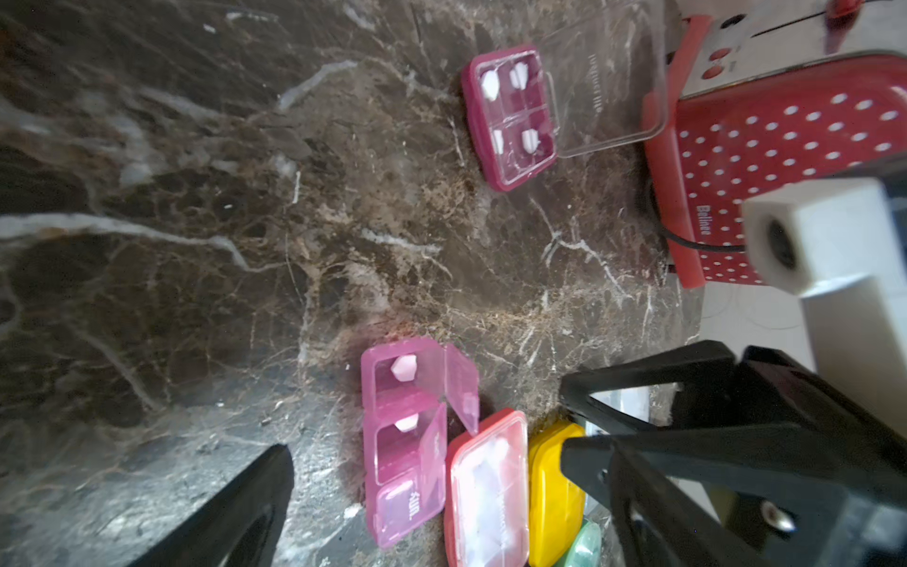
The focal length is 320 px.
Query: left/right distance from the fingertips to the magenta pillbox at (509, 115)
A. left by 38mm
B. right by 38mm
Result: B.
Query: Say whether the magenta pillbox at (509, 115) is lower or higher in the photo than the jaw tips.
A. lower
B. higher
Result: B.
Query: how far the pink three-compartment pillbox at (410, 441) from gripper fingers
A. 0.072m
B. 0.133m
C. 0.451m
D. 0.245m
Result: A.
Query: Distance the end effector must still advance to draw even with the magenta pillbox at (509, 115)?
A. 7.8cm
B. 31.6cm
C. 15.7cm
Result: C.
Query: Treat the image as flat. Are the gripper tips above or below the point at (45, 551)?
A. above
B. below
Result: A.
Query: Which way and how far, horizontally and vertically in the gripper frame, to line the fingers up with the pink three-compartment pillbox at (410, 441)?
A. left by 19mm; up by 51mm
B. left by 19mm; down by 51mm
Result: B.
